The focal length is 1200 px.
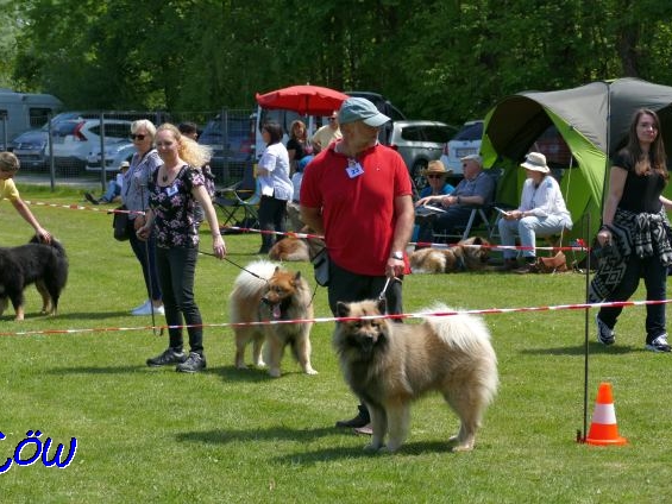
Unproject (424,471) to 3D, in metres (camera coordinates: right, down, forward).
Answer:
(0.43, 1.07, 5.85)

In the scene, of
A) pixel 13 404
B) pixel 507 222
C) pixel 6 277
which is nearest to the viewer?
pixel 13 404

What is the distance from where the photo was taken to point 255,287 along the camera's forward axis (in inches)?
342

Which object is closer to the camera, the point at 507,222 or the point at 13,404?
the point at 13,404

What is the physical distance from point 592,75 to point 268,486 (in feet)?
67.7

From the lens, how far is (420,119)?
2843cm

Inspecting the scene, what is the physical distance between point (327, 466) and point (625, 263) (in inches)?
150

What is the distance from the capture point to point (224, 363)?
359 inches

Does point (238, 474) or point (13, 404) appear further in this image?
point (13, 404)

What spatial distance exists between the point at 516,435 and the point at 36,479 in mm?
2610

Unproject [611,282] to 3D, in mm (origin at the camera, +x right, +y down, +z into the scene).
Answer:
(2079, 229, 9075)

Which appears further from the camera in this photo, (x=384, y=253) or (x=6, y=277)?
(x=6, y=277)

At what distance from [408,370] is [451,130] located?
21267 mm

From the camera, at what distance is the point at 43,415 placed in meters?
7.26

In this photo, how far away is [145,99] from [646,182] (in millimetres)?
31767

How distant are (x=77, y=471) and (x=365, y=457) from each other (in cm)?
145

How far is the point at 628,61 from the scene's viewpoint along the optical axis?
77.8 feet

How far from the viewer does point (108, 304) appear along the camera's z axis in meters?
12.4

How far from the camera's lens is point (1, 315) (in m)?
11.8

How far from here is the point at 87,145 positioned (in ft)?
97.5

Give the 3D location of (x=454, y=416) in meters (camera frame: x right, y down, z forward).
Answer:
(0.71, 0.98, 7.19)

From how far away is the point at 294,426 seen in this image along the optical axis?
698 cm

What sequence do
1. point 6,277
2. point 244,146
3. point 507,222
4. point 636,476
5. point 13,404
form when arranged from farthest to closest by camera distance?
1. point 244,146
2. point 507,222
3. point 6,277
4. point 13,404
5. point 636,476
